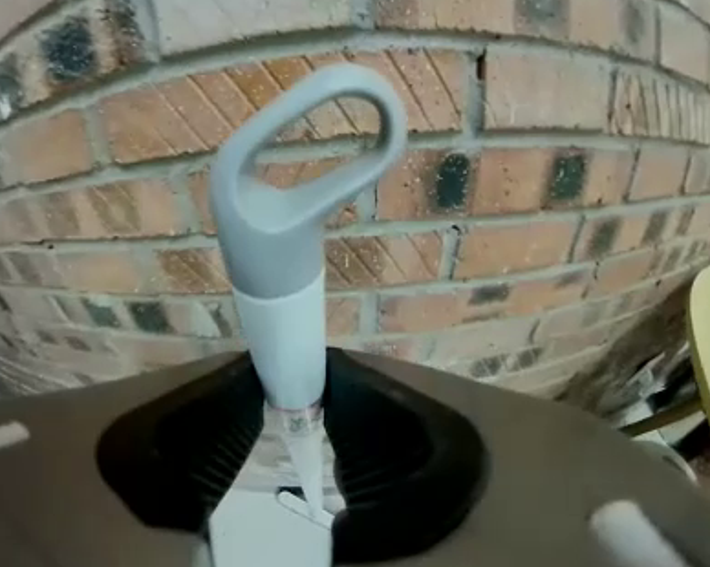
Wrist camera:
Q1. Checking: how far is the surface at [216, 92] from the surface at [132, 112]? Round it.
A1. 6cm

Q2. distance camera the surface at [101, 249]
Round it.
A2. 18cm

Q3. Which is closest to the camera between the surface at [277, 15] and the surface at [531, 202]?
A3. the surface at [277, 15]

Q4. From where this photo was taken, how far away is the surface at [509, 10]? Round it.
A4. 10cm

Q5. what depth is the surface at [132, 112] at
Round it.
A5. 11cm

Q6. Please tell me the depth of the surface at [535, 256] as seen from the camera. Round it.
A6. 24cm

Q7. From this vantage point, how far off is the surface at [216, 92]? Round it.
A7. 12cm

